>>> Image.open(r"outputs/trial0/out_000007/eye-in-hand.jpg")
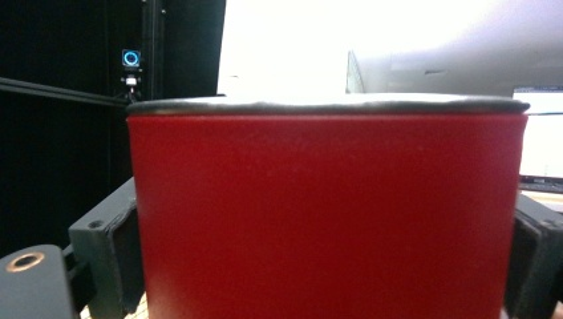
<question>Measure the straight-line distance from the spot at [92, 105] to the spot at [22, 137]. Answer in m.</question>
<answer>0.30 m</answer>
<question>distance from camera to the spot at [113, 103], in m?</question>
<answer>1.33 m</answer>
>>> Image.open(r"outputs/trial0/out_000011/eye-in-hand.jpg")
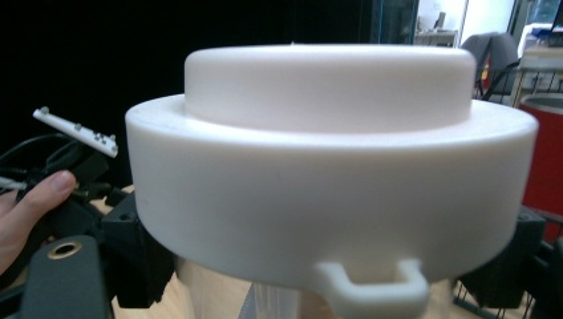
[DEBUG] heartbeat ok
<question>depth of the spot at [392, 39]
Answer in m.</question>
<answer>1.66 m</answer>
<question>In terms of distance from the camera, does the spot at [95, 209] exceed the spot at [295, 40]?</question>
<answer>No</answer>
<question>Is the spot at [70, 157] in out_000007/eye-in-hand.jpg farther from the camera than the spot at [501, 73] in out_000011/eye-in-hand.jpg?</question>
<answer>No</answer>
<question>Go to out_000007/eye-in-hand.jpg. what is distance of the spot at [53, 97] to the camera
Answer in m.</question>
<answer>1.10 m</answer>
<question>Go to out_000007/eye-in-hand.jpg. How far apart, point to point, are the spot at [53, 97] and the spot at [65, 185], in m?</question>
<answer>0.36 m</answer>
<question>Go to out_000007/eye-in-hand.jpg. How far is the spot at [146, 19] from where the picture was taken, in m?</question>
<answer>1.47 m</answer>
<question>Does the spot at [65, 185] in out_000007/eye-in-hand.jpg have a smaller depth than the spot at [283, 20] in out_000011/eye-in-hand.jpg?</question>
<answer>Yes</answer>
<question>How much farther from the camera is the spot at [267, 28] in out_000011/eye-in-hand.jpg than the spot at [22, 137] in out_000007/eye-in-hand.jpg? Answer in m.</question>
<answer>0.41 m</answer>
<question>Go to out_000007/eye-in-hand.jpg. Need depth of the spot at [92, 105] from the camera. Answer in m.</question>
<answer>1.27 m</answer>
